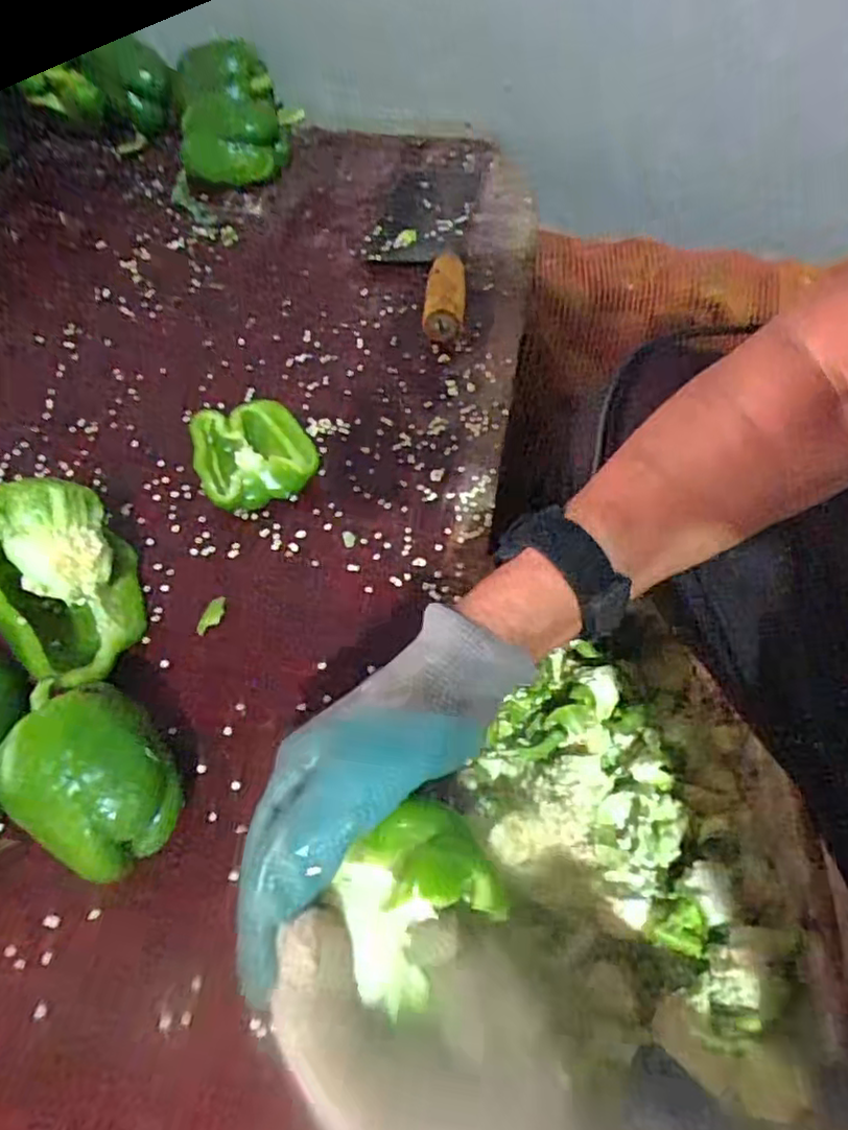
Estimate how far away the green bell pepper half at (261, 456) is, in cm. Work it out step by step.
Endpoints: (192, 456), (319, 456)
True span ≈ 8.6 cm
Apparent span = 319 - 192 = 127 px
Focal length ≈ 700 px
Distance = focal length * true span / apparent span = 700 * 8.6 / 127 = 47.4 cm
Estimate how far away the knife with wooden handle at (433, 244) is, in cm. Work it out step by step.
Endpoints: (453, 166), (432, 342)
True span ≈ 15.0 cm
Apparent span = sqrt((453 - 432)^2 + (342 - 166)^2) = 177 px
Distance = focal length * true span / apparent span = 700 * 15.0 / 177 = 59.3 cm
